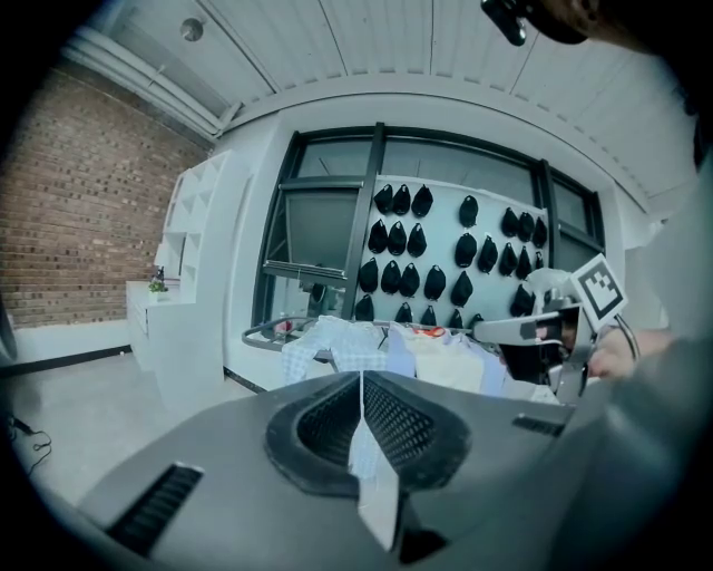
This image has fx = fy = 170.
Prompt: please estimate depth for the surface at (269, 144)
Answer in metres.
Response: Roughly 1.154 metres.

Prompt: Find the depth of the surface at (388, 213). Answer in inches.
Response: Roughly 51.2 inches.

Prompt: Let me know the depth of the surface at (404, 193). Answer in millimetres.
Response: Roughly 1234 millimetres.

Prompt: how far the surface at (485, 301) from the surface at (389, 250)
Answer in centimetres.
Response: Roughly 87.0 centimetres.

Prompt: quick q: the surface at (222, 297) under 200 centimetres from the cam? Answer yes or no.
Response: Yes.

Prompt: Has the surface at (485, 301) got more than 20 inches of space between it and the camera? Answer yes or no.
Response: Yes.

